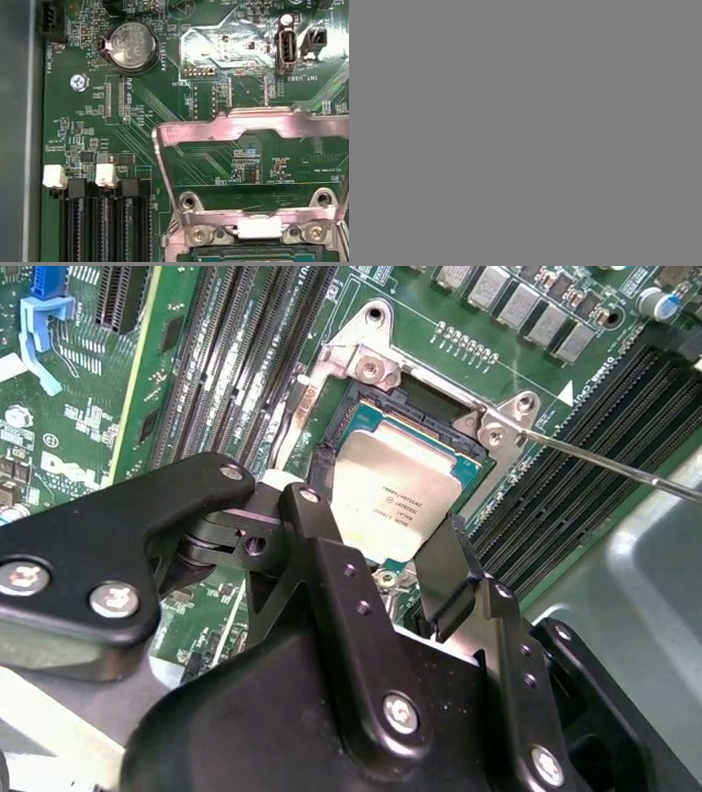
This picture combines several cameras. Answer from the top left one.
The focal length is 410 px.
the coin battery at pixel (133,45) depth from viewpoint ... 7 in
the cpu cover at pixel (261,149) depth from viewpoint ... 7 in
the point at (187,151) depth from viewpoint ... 7 in
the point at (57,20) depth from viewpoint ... 7 in
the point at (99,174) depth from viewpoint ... 6 in
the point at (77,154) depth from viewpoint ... 7 in
